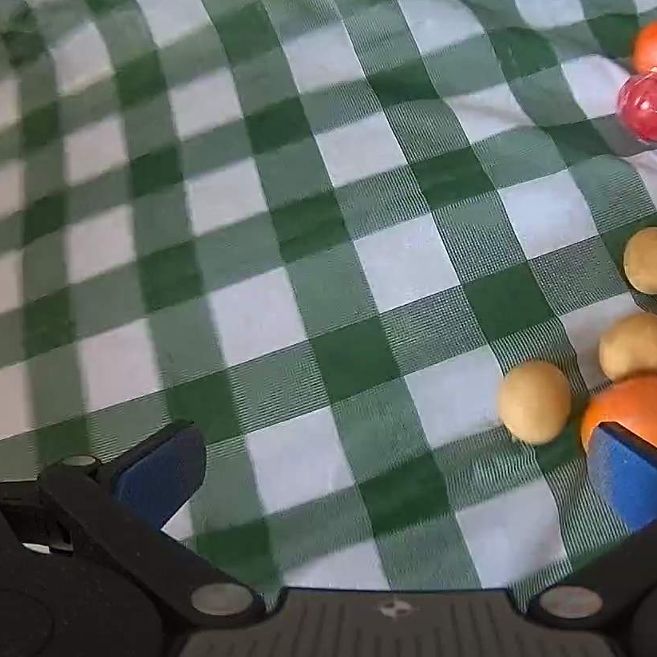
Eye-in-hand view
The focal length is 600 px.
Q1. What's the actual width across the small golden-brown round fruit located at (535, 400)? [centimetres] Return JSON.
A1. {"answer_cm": 2.5}

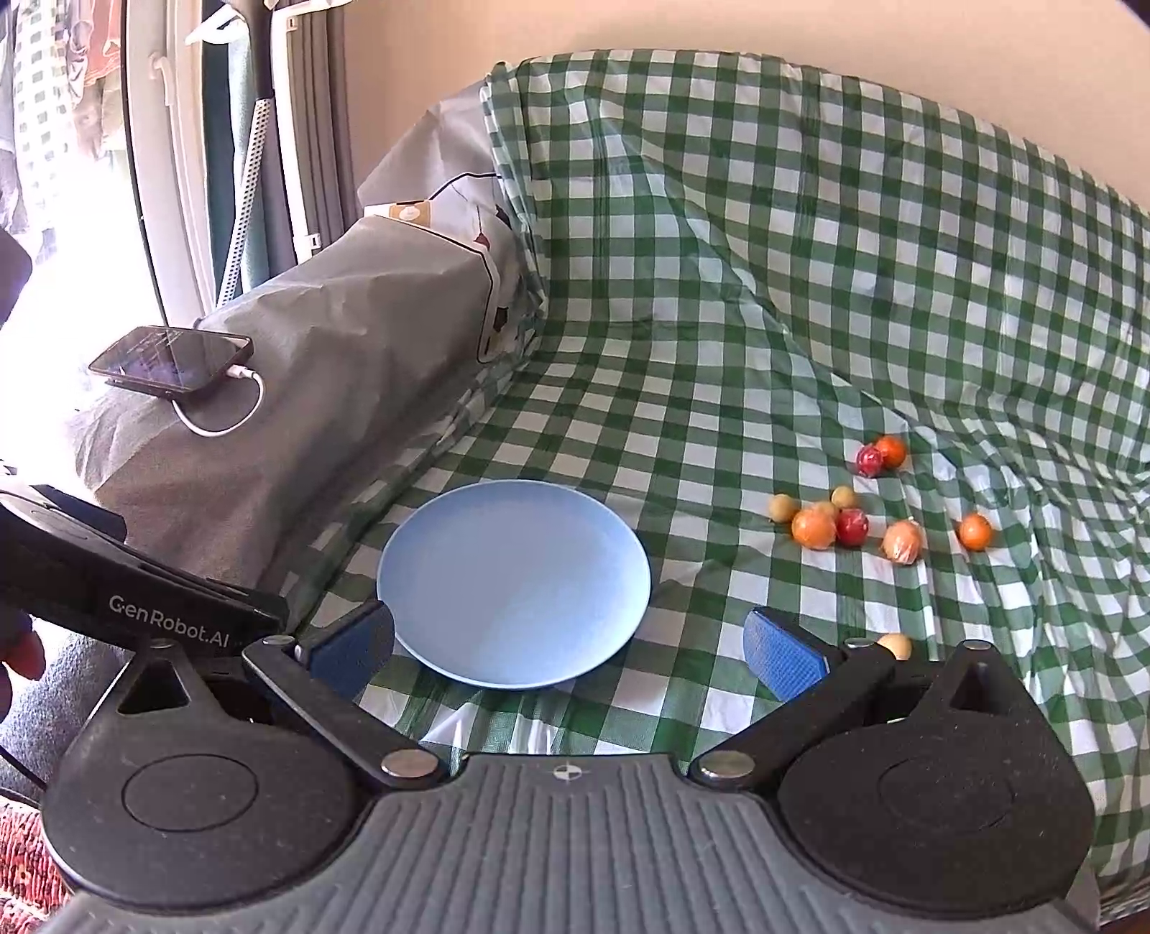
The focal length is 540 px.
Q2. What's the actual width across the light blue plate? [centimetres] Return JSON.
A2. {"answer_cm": 19.7}

